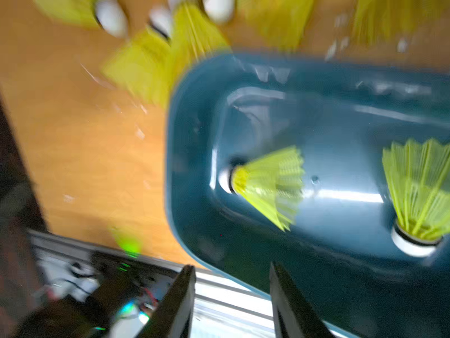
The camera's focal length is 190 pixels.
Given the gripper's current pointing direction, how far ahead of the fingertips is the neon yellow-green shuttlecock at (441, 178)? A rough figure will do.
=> Something like 0.06 m.
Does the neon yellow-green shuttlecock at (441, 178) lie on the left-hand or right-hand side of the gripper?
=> From what I can see, right.
